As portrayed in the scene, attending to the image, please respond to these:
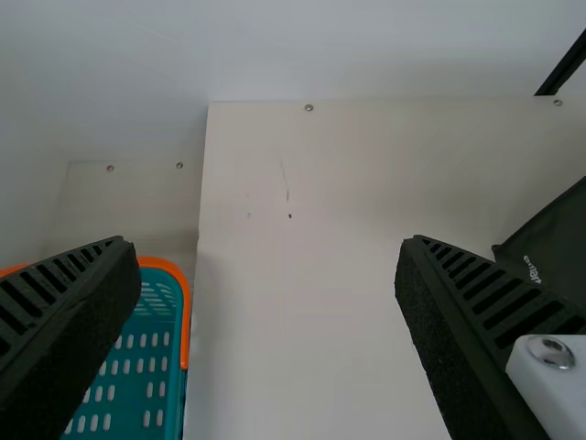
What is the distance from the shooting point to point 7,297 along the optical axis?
79mm

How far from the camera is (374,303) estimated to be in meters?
0.451

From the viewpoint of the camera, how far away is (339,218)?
0.508 meters

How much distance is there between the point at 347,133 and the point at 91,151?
52.0 centimetres

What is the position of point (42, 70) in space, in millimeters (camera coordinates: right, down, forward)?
(-388, -223, 547)

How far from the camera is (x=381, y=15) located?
1.615 ft

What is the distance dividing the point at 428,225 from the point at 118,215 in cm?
55.5

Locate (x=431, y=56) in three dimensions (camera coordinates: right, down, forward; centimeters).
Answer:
(21.7, -24.8, 55.6)

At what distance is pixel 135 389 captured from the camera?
523 millimetres

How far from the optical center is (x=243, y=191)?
0.528 m

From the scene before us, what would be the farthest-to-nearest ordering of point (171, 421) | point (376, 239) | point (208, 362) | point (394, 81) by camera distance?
point (394, 81)
point (376, 239)
point (208, 362)
point (171, 421)

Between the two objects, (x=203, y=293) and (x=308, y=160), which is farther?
(x=308, y=160)

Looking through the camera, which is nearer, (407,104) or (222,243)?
(222,243)

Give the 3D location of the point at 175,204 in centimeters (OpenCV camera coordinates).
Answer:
(-22.9, -1.9, 69.3)

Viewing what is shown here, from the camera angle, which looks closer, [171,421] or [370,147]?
[171,421]

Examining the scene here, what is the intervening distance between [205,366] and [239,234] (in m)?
0.172

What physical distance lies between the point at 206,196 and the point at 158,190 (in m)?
0.235

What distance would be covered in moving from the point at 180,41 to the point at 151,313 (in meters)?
0.404

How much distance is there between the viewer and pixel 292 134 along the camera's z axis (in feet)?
1.907

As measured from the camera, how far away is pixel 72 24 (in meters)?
0.485

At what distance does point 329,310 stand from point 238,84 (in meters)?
0.388

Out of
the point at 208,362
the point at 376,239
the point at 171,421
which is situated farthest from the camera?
the point at 376,239

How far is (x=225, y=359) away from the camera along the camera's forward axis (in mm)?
416
